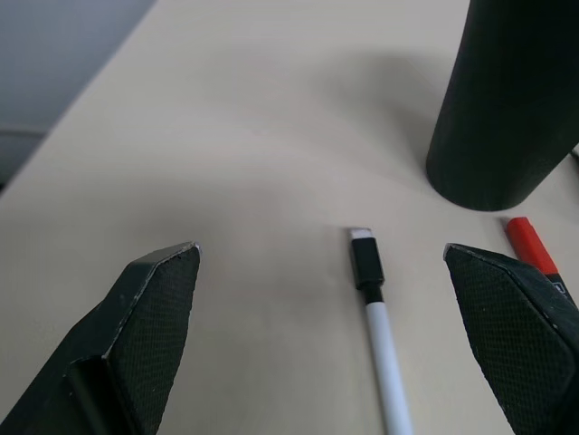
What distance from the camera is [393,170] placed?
214mm

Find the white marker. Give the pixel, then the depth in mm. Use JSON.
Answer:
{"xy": [379, 335], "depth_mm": 156}

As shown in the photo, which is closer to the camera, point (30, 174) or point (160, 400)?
point (160, 400)

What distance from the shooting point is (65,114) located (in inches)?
10.34

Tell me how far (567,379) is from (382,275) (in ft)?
0.349

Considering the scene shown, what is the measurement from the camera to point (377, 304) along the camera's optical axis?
160mm

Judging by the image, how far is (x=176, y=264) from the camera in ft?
0.281

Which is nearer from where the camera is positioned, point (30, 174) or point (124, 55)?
point (30, 174)

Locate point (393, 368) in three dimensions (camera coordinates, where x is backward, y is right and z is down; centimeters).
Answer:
(-14.7, 4.5, 6.2)

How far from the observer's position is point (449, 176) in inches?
7.54

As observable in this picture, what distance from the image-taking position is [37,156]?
0.238m

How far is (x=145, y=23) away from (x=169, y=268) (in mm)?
348

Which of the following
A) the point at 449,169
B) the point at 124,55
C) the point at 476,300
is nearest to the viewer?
the point at 476,300

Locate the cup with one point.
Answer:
[507,101]

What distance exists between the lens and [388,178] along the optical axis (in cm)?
21.1

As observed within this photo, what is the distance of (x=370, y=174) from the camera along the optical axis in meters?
0.213

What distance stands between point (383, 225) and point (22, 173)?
0.233 meters

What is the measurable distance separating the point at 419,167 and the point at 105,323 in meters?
0.198

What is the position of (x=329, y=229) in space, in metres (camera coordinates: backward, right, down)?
(-0.193, 0.023, 0.005)
